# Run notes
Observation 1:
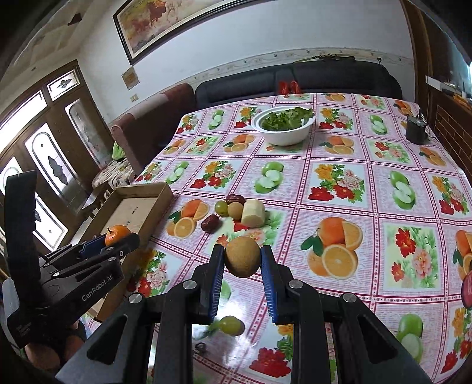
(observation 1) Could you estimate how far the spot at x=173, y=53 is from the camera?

1.398 m.

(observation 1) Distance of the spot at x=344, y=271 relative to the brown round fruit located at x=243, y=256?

0.149 m.

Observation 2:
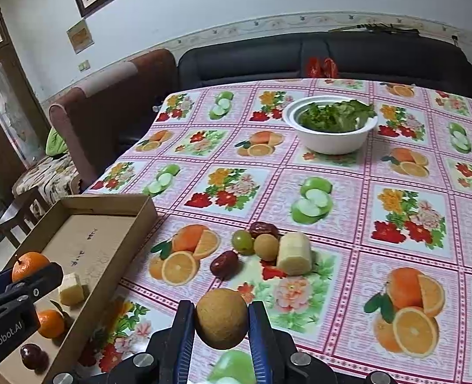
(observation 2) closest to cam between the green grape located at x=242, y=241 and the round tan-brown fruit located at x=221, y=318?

The round tan-brown fruit.

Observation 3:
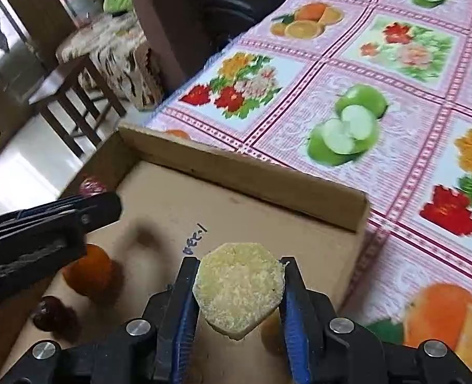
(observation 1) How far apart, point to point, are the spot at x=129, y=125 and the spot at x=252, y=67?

1.200 m.

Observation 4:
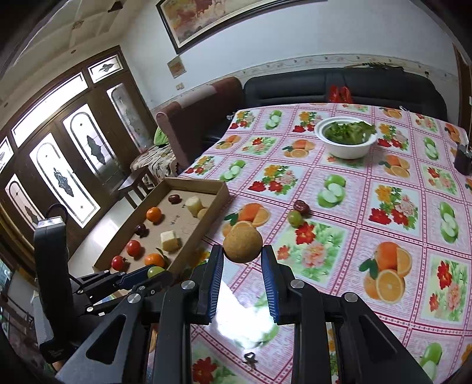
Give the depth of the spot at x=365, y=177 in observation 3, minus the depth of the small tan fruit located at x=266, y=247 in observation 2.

-0.054 m.

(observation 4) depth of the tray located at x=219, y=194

0.345 m.

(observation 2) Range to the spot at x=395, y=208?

0.283 m.

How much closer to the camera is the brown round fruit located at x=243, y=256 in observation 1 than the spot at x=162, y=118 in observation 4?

1.135 m.

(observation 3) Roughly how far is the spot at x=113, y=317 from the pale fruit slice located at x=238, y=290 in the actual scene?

0.131 m.

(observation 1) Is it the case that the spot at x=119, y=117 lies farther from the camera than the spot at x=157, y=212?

Yes.

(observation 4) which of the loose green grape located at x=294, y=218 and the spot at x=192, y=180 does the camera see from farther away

The spot at x=192, y=180.

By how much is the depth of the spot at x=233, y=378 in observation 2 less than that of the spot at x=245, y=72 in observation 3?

0.135 m.

